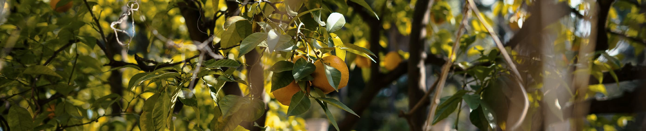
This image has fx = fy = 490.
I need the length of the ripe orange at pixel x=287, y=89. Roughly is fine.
Around 8 centimetres.
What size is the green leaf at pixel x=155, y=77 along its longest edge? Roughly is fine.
Around 8 centimetres.
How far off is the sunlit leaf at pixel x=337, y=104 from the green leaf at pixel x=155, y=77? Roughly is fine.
Around 26 centimetres.
